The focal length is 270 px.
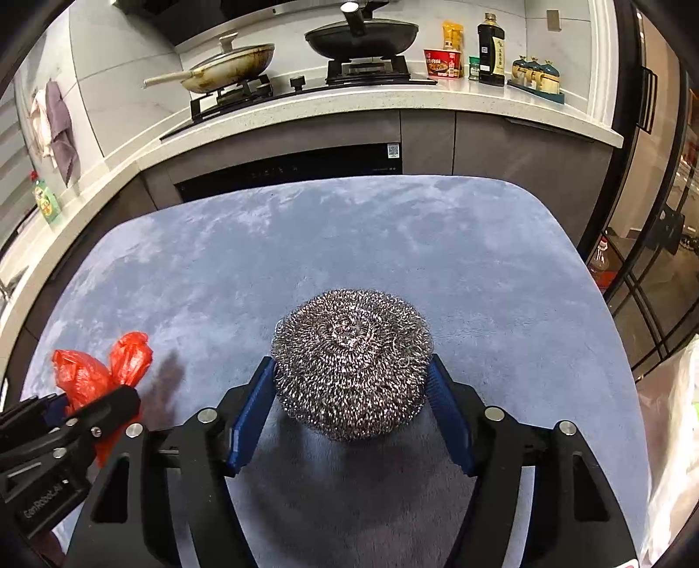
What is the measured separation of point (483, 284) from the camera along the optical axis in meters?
0.174

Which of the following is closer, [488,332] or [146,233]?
[488,332]

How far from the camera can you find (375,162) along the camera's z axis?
0.549 meters

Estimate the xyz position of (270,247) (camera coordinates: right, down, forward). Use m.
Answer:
(-0.070, -0.040, 0.224)

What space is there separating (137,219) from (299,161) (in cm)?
36.4

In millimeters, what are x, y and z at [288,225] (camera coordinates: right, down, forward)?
(-58, -64, 242)

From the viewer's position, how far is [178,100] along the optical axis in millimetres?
730

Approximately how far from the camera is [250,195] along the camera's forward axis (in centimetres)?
29.7

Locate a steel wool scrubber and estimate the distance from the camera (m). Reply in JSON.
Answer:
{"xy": [352, 362], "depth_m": 0.104}

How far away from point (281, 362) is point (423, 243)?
0.481 feet

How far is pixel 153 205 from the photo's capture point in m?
0.599

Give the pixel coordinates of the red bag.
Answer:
[100, 372]

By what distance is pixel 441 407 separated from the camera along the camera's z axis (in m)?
0.088

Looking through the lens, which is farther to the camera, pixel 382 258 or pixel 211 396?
pixel 382 258

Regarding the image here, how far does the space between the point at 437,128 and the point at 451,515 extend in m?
0.606

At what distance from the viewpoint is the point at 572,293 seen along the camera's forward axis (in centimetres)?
15.9

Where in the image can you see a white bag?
[673, 437]

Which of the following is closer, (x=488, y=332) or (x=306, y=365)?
(x=306, y=365)

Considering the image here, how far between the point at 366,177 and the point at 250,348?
0.224 metres

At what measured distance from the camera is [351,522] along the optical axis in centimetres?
9.3
